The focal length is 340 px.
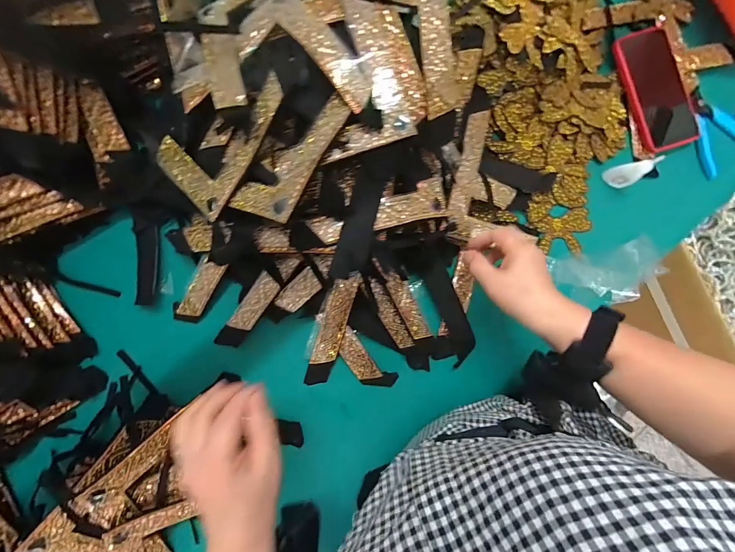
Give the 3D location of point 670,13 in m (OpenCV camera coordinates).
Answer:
(0.430, -0.371, 0.488)

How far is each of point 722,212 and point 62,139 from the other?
106.2 centimetres

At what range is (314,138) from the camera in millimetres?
319

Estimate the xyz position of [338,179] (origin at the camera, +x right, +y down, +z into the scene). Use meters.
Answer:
(-0.030, -0.101, 0.359)

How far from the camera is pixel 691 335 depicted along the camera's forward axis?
0.586 meters

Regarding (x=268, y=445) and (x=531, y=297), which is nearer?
(x=268, y=445)

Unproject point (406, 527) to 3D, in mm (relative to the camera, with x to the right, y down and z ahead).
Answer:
(21, 135, 185)

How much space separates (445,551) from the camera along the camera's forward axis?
0.566ft

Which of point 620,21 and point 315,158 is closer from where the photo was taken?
point 315,158

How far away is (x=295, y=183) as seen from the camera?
30.8cm

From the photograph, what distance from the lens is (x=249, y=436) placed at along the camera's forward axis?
0.889ft

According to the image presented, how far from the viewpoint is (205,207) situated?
34.8 cm

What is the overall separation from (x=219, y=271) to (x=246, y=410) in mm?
205

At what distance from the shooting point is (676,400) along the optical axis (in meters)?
0.267

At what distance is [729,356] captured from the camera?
554 millimetres

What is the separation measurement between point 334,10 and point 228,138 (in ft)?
0.532

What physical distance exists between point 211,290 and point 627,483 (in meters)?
0.421

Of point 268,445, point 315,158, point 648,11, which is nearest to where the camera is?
point 268,445

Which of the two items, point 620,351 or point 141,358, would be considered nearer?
point 620,351

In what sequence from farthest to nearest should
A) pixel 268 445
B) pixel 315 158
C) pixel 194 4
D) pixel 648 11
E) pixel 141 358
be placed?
1. pixel 648 11
2. pixel 141 358
3. pixel 194 4
4. pixel 315 158
5. pixel 268 445

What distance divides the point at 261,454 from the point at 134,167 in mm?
363

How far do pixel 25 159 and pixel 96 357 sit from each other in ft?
0.776

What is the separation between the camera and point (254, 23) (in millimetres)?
332
